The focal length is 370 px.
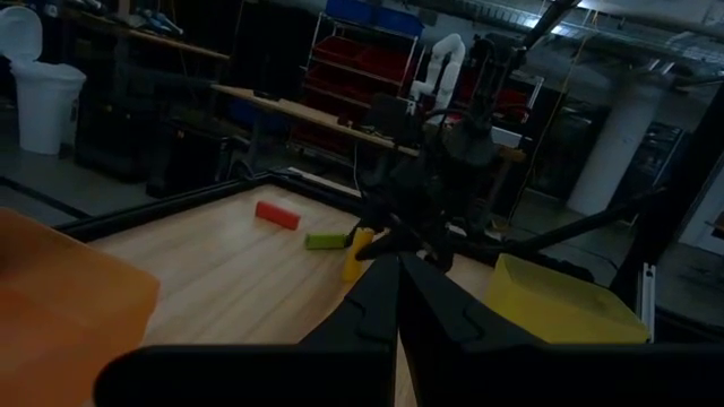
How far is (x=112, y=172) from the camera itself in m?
2.574

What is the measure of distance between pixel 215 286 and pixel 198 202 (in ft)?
0.759

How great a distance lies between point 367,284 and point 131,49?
376.2 cm

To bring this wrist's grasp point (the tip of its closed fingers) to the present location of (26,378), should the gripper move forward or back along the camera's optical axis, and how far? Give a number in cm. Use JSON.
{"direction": "forward", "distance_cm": 9.2}

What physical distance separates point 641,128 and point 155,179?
4902mm

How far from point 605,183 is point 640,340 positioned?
460.5 cm

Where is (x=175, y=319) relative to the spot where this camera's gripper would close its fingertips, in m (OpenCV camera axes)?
(-0.187, 0.086, 0.231)

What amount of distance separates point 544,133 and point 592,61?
3.011ft

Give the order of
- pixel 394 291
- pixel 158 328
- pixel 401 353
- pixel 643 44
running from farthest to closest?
pixel 643 44, pixel 401 353, pixel 158 328, pixel 394 291

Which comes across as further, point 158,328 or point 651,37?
point 651,37

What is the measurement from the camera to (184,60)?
3329 mm

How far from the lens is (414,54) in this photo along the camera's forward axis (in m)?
3.408

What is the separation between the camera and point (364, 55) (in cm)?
348.7

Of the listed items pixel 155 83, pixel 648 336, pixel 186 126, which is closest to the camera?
pixel 648 336

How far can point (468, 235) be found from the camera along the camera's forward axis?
0.782 m

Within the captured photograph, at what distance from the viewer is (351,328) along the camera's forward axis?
62 mm

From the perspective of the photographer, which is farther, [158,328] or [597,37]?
[597,37]

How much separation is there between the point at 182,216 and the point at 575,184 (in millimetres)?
4811

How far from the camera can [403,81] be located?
11.202 ft

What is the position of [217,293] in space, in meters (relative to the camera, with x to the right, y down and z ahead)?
(-0.159, 0.094, 0.395)

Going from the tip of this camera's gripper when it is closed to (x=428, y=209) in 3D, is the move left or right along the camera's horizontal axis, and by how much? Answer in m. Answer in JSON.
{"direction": "right", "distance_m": 0.074}

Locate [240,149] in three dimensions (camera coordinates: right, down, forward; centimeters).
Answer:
(-116.2, -53.6, 342.1)

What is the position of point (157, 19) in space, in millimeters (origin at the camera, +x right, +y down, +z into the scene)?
(-1880, -1704, 3295)

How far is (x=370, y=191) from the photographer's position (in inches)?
21.07

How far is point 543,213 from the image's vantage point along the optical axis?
439.7cm

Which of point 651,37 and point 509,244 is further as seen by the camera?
point 651,37

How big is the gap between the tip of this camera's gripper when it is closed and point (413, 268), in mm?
18
